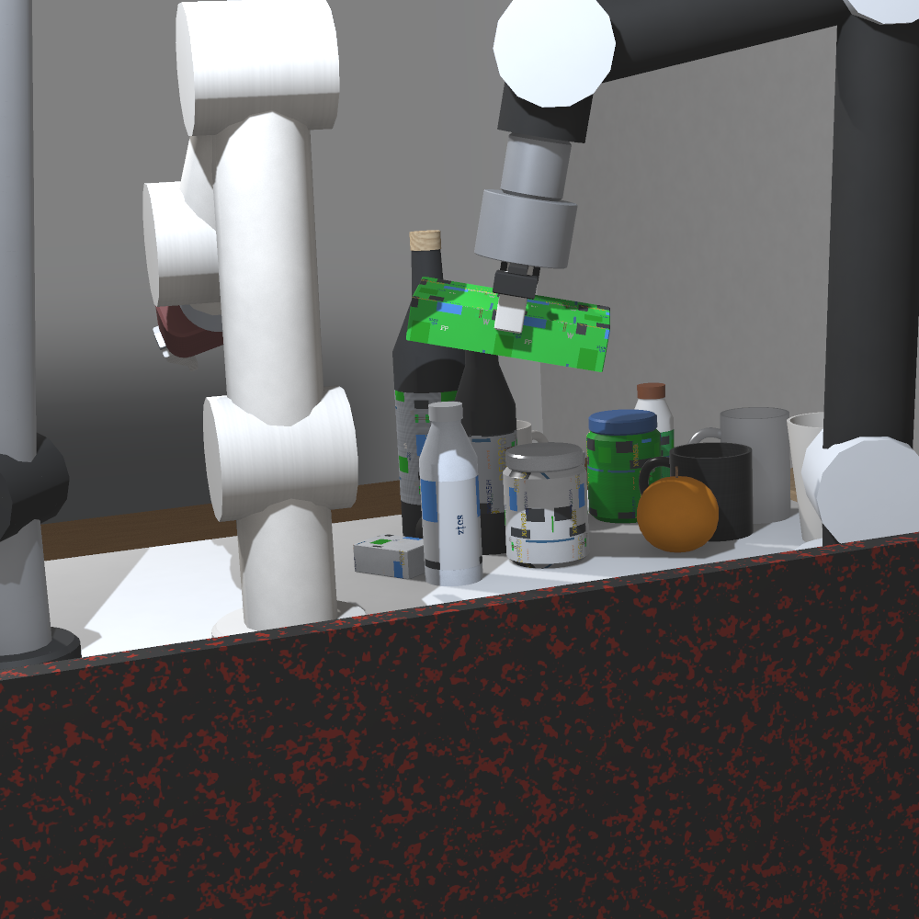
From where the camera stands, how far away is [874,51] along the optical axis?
1.33 m

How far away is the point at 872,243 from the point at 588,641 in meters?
0.48

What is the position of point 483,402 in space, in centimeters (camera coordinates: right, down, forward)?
(2.3, -5.3, 160.3)

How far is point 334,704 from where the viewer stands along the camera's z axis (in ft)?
3.27

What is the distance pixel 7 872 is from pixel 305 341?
1.505 ft

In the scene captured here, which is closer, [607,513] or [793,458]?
[793,458]

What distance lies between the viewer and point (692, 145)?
580.8 cm

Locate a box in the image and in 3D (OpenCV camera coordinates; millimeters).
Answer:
(390, 556), at (-63, 88, 1562)

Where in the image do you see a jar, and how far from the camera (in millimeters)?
[619,461], 1707 millimeters

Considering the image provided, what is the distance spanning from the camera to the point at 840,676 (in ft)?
3.67

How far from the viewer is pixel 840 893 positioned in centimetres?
114.7

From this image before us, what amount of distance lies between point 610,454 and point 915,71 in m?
0.52

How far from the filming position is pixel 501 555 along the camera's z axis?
5.328 feet

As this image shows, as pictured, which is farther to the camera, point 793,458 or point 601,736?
point 793,458

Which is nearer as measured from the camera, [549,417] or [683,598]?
[683,598]

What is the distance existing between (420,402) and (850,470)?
0.45 meters

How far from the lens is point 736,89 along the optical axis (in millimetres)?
5558

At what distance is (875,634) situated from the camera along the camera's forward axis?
44.17 inches

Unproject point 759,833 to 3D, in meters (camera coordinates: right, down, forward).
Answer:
(0.195, 0.242, 1.116)
